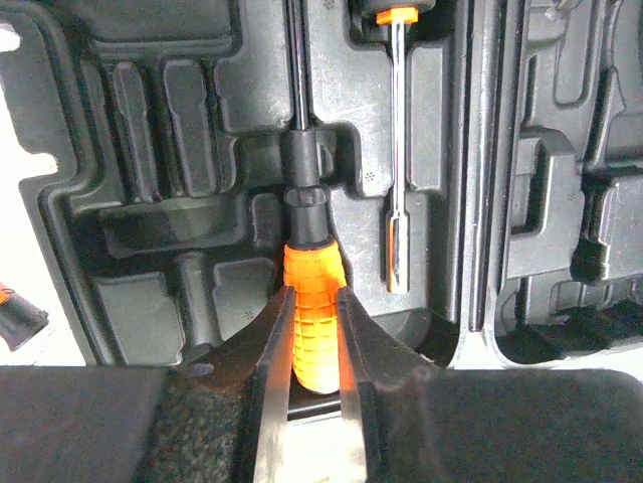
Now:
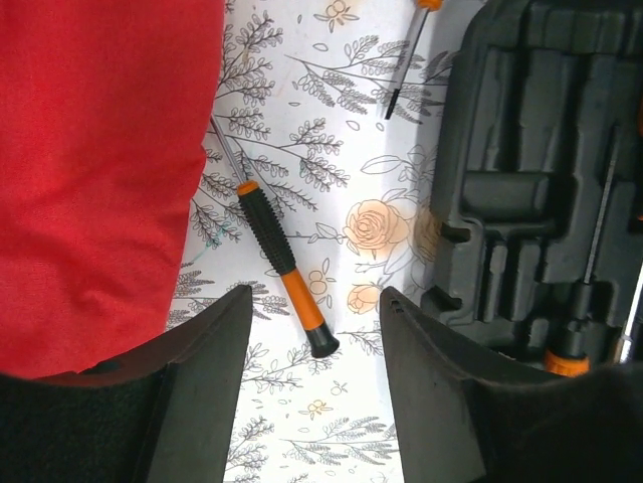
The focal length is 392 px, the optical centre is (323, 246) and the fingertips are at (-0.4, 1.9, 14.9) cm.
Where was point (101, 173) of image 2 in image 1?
out of view
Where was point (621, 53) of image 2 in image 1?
out of view
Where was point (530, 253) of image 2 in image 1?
[184, 77]
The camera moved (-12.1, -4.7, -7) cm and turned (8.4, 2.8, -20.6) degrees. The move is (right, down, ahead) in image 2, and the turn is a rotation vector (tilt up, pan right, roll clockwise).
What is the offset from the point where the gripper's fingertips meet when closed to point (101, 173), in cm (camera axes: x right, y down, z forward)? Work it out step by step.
In image 1: out of view, so can't triangulate
Depth by eye ≈ 15.2 cm
Right of the camera = (x - centre x) × depth / focal length = (101 - 323) × 15.2 / 392 = -8.6 cm
Down from the camera = (y - centre y) × depth / focal length = (173 - 246) × 15.2 / 392 = -2.8 cm
From the fingertips = (right, down, depth) - fingertips = (-8.6, -2.8, 15.2) - (-0.4, 1.9, 14.9) = (-8.2, -4.7, 0.3) cm
Between the fingers? no
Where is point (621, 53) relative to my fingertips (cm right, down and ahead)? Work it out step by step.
In image 1: out of view, so can't triangulate
Depth by eye ≈ 18.4 cm
Right of the camera ≈ 14.2 cm
Down from the camera ≈ -9.2 cm
From the fingertips = (right, down, depth) - fingertips = (14.2, -9.2, 18.4) - (-0.4, 1.9, 14.9) = (14.6, -11.1, 3.5) cm
Between the fingers? no
